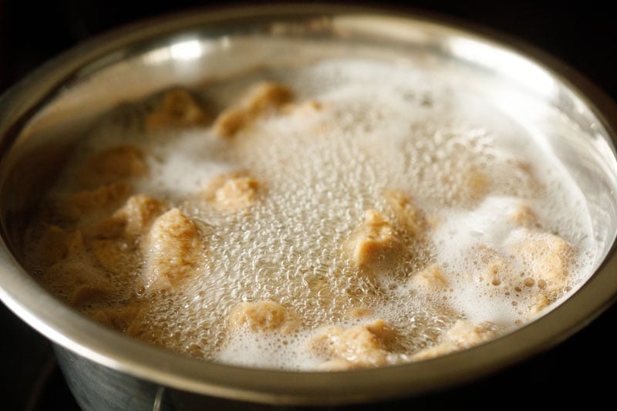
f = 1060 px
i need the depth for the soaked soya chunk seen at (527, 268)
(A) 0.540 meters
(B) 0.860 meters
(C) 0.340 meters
(C) 0.340 meters
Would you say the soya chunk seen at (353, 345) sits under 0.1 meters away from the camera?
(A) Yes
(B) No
(B) No
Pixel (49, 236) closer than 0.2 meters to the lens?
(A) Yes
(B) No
(B) No
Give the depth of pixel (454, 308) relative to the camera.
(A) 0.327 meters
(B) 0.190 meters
(A) 0.327 meters
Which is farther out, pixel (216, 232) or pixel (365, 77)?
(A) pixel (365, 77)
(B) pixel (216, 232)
(A) pixel (365, 77)
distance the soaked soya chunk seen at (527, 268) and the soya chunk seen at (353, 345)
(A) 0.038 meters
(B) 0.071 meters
(B) 0.071 meters
